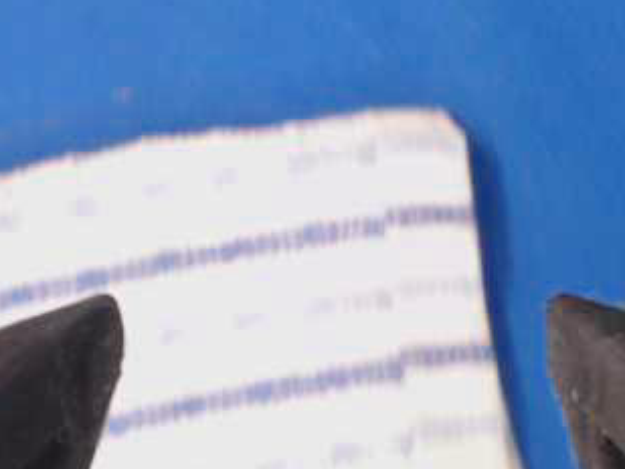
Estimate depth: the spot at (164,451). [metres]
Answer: 0.234 metres
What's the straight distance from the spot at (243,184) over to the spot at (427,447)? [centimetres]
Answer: 6.0 centimetres
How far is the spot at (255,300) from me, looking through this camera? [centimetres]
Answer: 24.3 centimetres
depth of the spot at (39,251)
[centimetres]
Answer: 24.1 centimetres
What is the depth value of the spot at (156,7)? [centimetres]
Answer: 25.8 centimetres
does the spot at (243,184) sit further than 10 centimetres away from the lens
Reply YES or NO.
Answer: YES
